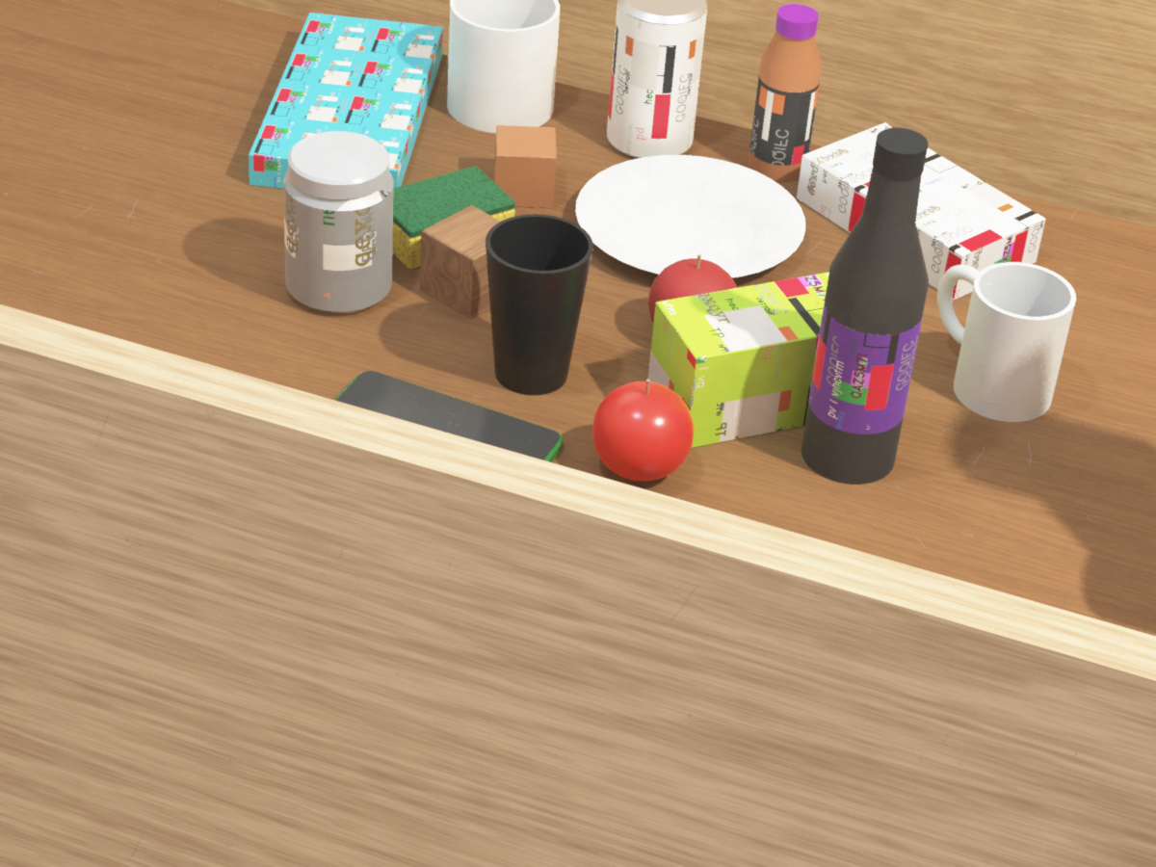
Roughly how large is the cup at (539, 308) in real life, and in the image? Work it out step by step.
Actual size ≈ 11.6 cm
Endpoints: (539, 214), (539, 394)
Size in the image = 394 - 214 = 180 px
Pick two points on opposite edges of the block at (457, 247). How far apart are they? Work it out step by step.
Actual size ≈ 6.7 cm
Endpoints: (451, 307), (462, 210)
Size in the image = √((462 - 451)² + (307 - 210)²) = 98 px
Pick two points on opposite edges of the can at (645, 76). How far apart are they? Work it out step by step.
Actual size ≈ 6.4 cm
Endpoints: (612, 74), (698, 81)
Size in the image = √((698 - 612)² + (81 - 74)²) = 86 px
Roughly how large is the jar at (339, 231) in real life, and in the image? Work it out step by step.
Actual size ≈ 12.1 cm
Endpoints: (339, 131), (339, 313)
Size in the image = 313 - 131 = 182 px
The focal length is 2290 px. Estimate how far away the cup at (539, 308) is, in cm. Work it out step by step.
Distance from the camera = focal length · actual size / size in the image = 2290 · 11.6 / 180 = 147.6 cm
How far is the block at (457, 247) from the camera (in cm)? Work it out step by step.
Distance from the camera = focal length · actual size / size in the image = 2290 · 6.7 / 98 = 156.6 cm
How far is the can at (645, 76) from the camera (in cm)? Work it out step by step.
Distance from the camera = focal length · actual size / size in the image = 2290 · 6.4 / 86 = 170.4 cm
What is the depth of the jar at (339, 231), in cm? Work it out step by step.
Distance from the camera = focal length · actual size / size in the image = 2290 · 12.1 / 182 = 152.2 cm
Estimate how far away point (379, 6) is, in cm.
215.8
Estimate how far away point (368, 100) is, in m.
1.724
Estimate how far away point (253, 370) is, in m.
1.492
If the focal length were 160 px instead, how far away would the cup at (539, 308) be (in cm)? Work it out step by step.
Distance from the camera = focal length · actual size / size in the image = 160 · 11.6 / 180 = 10.3 cm
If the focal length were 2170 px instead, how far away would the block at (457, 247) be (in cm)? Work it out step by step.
Distance from the camera = focal length · actual size / size in the image = 2170 · 6.7 / 98 = 148.4 cm
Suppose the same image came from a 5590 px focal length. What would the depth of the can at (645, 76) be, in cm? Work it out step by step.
Distance from the camera = focal length · actual size / size in the image = 5590 · 6.4 / 86 = 416.0 cm
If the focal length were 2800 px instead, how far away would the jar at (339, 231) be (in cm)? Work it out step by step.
Distance from the camera = focal length · actual size / size in the image = 2800 · 12.1 / 182 = 186.2 cm
